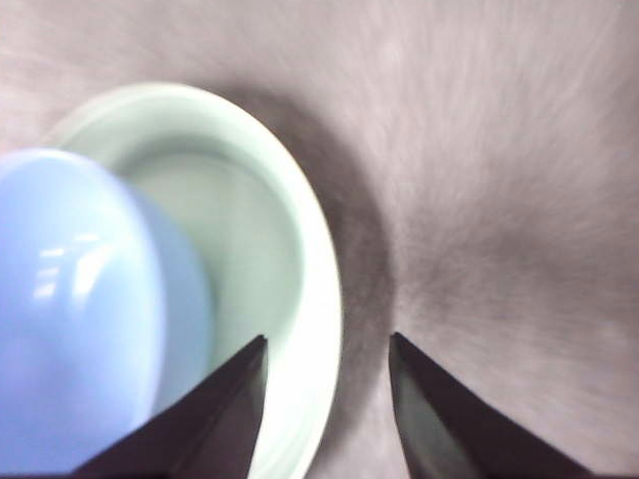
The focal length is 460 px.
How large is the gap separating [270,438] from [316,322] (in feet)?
0.16

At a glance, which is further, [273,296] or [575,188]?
[273,296]

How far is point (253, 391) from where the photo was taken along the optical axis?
104 mm

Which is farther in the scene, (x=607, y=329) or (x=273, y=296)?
(x=273, y=296)

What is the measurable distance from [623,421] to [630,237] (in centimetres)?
5.5

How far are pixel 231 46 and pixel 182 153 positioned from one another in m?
0.06

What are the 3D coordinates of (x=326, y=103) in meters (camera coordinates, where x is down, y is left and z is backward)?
(-0.057, -0.003, -0.194)

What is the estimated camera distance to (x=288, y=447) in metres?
0.17

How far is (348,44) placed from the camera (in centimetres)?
19.3

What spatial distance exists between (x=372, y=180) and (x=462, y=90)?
46mm

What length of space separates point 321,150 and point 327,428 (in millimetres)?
110

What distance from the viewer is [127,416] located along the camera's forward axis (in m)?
0.20

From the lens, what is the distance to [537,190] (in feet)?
0.51

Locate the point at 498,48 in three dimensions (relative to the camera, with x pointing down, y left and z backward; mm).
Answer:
(-68, -64, -165)

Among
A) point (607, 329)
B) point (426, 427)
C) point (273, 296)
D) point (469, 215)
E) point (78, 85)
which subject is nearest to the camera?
point (426, 427)

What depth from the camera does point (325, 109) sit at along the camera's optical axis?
0.19 meters

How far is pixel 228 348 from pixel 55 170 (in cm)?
9.7

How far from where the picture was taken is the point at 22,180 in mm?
187

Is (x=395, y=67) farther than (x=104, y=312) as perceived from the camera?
No

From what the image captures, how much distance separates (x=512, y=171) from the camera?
158mm

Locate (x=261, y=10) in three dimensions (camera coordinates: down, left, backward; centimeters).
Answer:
(-10.6, 2.7, -21.6)

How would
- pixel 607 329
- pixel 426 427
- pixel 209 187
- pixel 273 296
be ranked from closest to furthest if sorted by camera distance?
pixel 426 427
pixel 607 329
pixel 273 296
pixel 209 187

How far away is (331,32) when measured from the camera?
197 mm
